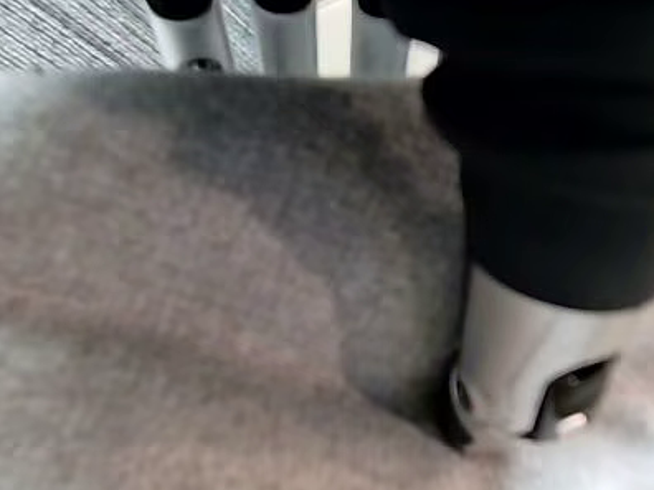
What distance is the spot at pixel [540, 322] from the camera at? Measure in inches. 3.0
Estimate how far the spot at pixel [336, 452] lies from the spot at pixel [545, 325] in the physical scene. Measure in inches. 2.8
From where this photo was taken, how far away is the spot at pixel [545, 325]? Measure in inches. 3.0
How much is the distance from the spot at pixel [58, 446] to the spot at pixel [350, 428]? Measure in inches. 2.6
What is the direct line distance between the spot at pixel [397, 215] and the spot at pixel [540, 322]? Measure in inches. 1.5
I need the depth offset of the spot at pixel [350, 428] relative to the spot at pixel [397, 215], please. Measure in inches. 0.9
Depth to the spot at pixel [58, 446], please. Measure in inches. 4.5
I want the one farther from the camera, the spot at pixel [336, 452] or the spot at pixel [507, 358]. spot at pixel [336, 452]
